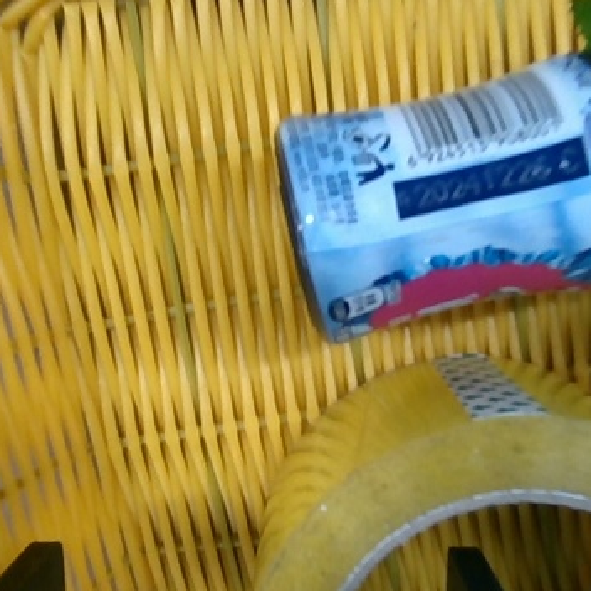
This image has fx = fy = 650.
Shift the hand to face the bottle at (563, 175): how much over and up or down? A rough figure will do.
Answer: Right: 6 centimeters, up: 9 centimeters
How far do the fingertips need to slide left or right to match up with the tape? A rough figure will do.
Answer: Right: 4 centimeters
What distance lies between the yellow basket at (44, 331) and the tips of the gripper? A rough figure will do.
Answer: Approximately 8 centimeters
